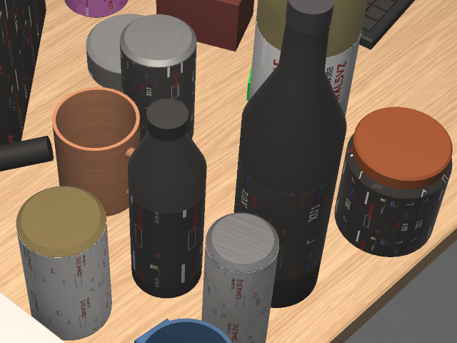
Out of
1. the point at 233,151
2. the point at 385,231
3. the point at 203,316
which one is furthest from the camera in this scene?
the point at 233,151

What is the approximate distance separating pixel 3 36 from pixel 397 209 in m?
0.35

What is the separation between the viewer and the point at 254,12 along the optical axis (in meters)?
1.12

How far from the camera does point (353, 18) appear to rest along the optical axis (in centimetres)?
83.6

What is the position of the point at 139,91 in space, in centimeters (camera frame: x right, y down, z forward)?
(-7.7, -6.9, 91.8)

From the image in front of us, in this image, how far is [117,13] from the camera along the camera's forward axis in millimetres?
1107

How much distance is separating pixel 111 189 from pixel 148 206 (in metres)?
0.12

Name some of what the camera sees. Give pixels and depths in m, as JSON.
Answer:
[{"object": "bottle", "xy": [166, 204], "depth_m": 0.786}]

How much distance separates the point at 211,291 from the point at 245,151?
0.350 feet

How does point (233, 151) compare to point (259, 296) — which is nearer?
point (259, 296)

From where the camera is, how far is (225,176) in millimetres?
971

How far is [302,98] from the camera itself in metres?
0.72

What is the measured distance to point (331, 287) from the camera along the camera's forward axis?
35.31 inches

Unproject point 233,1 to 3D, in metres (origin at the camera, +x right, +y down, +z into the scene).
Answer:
(0.005, -0.166, 1.034)

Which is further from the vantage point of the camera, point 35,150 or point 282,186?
point 35,150

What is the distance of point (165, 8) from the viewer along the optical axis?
3.491ft

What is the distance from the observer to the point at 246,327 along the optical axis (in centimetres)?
80.2

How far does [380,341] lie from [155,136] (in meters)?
1.27
